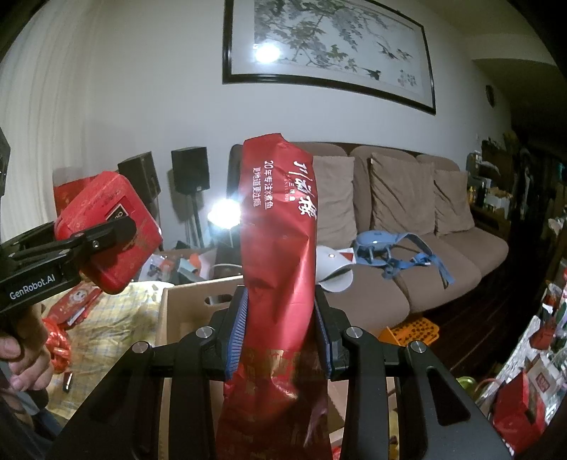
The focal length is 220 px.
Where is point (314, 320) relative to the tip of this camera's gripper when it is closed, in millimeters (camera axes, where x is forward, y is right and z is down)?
(-30, 16, 5)

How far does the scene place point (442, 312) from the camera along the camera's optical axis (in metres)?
0.989

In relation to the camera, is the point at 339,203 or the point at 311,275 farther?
the point at 339,203

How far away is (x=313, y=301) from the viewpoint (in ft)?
0.343

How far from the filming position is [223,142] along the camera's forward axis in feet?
3.625

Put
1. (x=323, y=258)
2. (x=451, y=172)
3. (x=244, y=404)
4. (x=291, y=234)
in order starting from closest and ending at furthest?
(x=244, y=404) → (x=291, y=234) → (x=323, y=258) → (x=451, y=172)

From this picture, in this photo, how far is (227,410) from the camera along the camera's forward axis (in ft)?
0.262

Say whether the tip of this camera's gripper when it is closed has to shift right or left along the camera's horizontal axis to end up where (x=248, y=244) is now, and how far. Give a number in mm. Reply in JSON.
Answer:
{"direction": "left", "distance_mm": 19}

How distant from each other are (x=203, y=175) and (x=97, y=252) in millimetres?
982

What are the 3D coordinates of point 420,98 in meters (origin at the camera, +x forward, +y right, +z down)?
(1.204, 1.135, -1.092)

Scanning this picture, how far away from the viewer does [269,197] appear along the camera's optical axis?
0.134 metres

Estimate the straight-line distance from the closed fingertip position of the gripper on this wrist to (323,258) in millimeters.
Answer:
654

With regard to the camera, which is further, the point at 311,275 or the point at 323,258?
the point at 323,258

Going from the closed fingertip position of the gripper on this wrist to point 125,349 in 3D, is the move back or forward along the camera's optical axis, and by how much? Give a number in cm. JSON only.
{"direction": "forward", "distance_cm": 16.3}

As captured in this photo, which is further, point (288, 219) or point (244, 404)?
point (288, 219)

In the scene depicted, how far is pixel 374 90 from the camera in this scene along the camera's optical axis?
3.727 feet

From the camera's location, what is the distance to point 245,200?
13.9 centimetres

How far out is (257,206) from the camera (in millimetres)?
134

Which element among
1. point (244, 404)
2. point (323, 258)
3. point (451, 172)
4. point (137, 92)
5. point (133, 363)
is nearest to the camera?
point (133, 363)

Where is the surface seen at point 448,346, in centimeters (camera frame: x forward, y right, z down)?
(77.1, 89.5, 58.9)

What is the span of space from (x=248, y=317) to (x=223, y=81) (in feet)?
4.169

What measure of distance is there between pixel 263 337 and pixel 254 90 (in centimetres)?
126.8

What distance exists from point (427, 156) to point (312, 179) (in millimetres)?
1635

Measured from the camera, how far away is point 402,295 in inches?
28.27

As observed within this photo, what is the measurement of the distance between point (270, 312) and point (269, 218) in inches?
2.15

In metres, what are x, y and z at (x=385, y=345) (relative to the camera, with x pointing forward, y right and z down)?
(0.070, 0.042, 0.044)

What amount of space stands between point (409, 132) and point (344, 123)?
1.946ft
